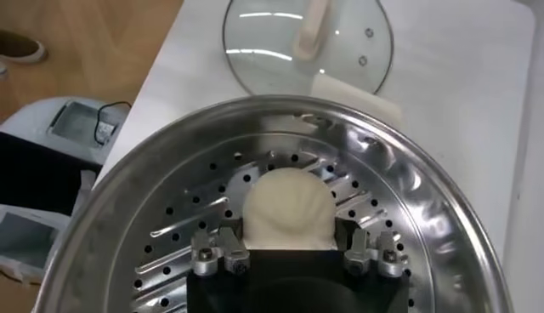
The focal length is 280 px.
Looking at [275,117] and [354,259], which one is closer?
[354,259]

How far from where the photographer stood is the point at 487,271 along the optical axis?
0.187m

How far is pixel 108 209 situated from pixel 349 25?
1.465 ft

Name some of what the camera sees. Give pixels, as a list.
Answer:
- baozi [287, 200]

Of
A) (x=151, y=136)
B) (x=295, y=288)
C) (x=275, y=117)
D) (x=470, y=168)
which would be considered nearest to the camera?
(x=295, y=288)

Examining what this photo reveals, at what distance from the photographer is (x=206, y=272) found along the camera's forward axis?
0.142 m

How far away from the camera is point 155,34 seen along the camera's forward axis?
125.6 cm

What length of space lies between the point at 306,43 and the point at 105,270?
1.196 ft

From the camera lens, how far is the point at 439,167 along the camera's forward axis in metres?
0.198

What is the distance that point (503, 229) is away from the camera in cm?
42.0

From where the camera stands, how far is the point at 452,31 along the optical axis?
0.483 meters

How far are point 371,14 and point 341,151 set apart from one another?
34.1 cm

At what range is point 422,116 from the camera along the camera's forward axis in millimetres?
446

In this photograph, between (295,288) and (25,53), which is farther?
(25,53)

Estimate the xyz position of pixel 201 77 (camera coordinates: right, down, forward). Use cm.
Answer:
(-11.4, -12.4, 43.3)

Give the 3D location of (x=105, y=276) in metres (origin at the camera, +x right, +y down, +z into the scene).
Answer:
(-0.134, 0.094, 0.217)

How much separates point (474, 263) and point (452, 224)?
0.029 metres

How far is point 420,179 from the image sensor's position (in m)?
0.209
